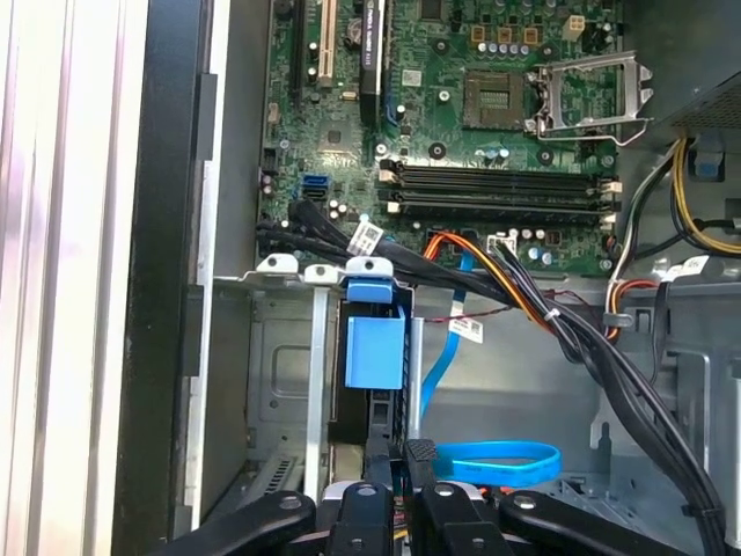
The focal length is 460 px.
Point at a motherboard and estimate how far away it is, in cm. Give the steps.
Location: (405, 104)
Opposite edges: (264, 129), (609, 138)
Size in pixels = √((609 - 264)² + (138 - 129)²) = 345 px
True size ≈ 23.1 cm
Depth = focal length × true size / size in pixels = 460 × 23.1 / 345 = 30.8 cm
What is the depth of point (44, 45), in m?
0.34
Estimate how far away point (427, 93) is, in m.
0.32
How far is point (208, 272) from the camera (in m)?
0.16
